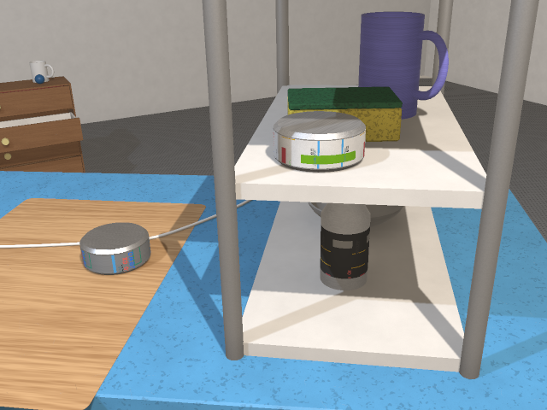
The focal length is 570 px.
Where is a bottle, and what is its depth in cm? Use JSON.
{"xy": [344, 245], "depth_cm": 60.9}
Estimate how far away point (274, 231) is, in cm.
77.0
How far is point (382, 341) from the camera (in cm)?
54.9
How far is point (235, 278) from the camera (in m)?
0.52
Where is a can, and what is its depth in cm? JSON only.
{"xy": [115, 248], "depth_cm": 68.9}
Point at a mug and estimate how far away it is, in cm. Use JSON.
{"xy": [398, 56], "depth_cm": 62.4}
